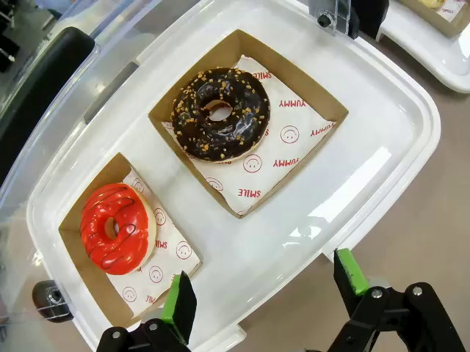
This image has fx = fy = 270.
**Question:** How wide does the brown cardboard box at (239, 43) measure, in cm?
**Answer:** 14.4

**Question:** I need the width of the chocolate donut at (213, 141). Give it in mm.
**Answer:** 92

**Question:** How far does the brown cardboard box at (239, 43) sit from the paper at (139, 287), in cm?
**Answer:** 27.7

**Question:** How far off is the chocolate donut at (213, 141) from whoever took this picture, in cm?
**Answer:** 23.0

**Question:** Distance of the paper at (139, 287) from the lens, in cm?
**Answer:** 25.5

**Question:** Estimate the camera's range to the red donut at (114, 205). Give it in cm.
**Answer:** 24.3

